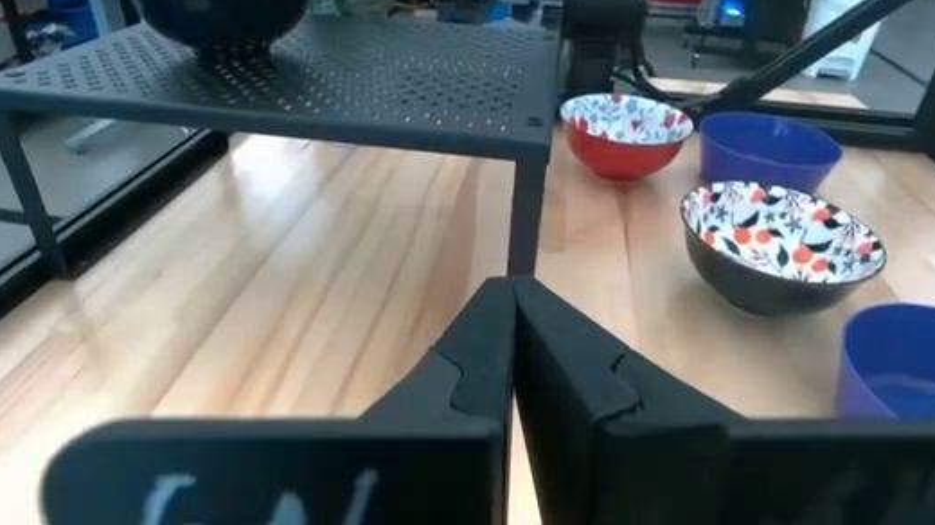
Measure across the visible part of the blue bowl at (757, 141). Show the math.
Real span ~ 11.3 cm
Edge pixels: (701, 143), (839, 160)
Apparent span = sqrt((839 - 701)**2 + (160 - 143)**2) = 139 px
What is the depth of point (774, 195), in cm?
41.8
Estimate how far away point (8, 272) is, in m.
0.368
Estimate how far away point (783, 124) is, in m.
0.537
